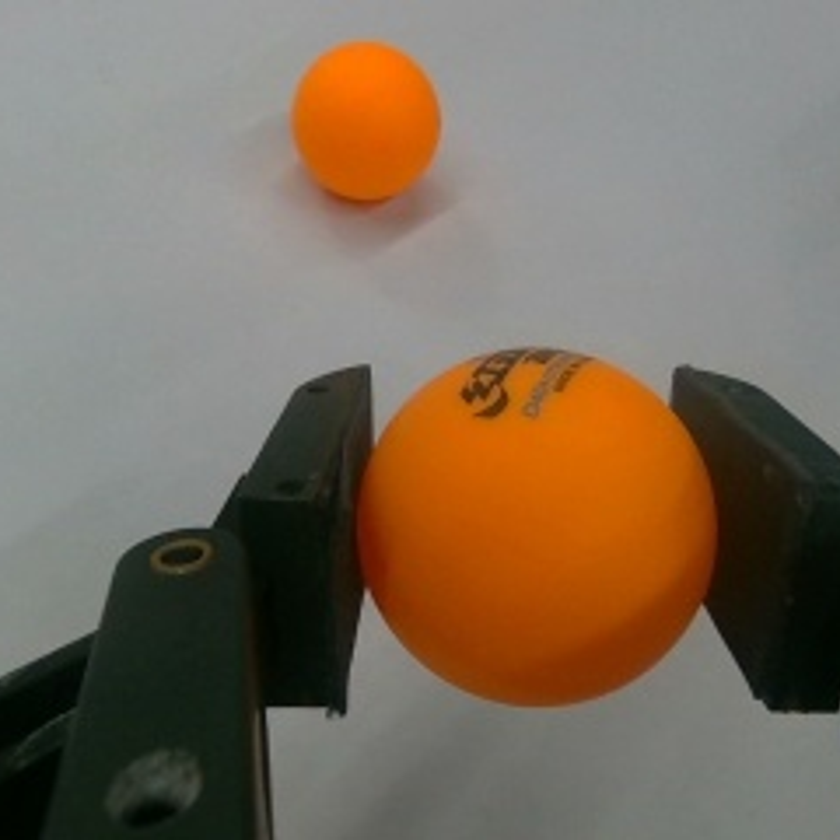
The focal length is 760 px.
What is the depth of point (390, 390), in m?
0.19
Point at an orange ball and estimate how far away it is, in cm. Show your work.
Pixel: (540, 516)
Opposite edges: (411, 400), (663, 653)
Apparent size = √((663 - 411)² + (653 - 400)²) = 357 px
True size ≈ 4.0 cm
Distance from the camera = focal length · true size / apparent size = 760 · 4.0 / 357 = 8.5 cm
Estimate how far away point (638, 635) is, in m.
0.08
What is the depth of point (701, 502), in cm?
8.5
